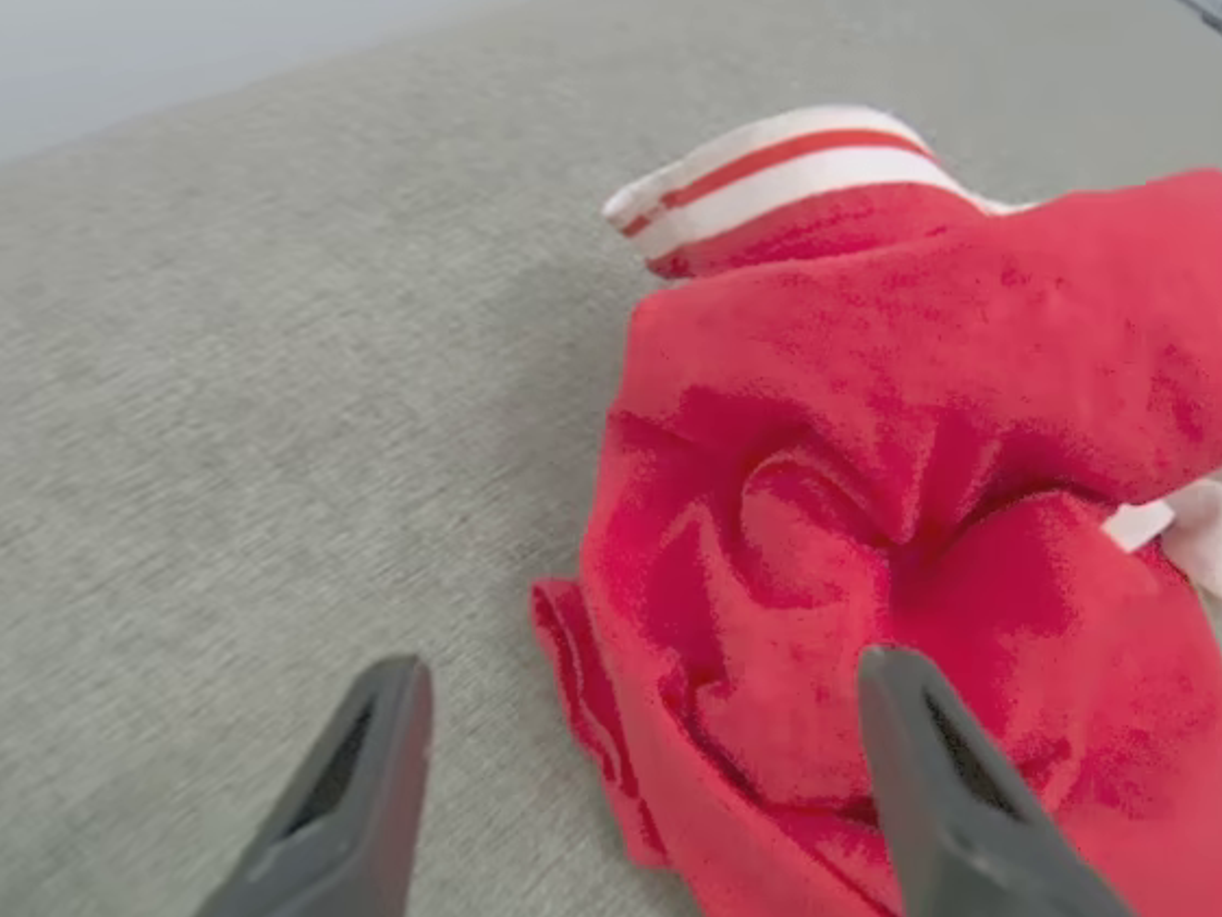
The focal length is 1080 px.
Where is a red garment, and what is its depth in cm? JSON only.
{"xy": [933, 373], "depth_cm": 17.6}
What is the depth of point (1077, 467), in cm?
18.3
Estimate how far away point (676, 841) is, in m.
0.177
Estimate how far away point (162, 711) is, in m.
0.187
